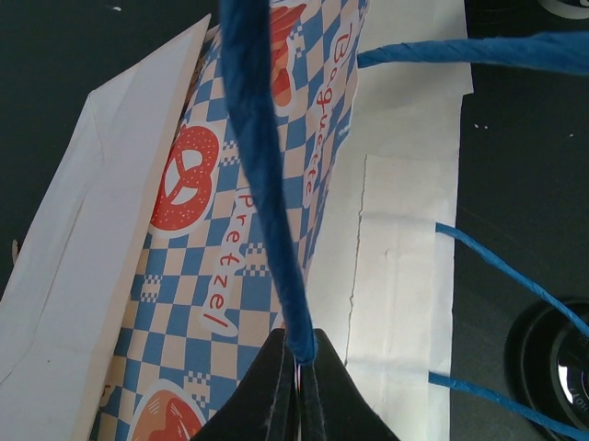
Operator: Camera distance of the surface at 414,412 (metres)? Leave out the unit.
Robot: 0.202
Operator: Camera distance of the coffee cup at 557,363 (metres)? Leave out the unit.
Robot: 0.195
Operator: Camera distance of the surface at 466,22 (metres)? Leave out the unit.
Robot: 0.295
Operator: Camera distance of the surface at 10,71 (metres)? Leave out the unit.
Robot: 0.307
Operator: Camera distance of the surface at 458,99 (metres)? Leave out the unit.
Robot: 0.275
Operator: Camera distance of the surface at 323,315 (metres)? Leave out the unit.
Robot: 0.223
